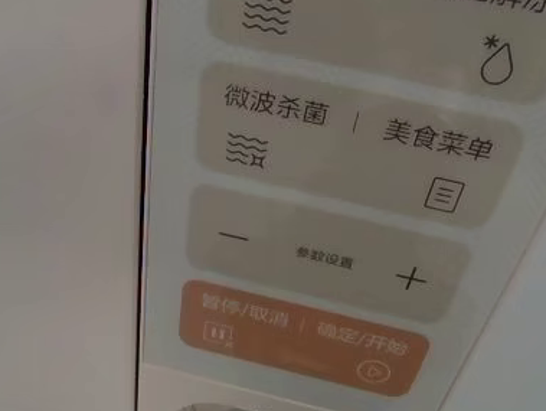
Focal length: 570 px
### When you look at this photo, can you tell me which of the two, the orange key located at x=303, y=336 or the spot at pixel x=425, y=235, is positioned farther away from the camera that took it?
orange key located at x=303, y=336

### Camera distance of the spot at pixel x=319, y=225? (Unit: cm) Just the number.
11.7

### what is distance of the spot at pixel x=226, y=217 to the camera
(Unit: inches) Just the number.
4.7

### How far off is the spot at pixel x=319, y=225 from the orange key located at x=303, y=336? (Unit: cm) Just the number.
3.2

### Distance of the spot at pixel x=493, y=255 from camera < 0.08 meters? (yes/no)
No.

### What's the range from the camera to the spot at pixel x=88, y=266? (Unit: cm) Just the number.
13.7

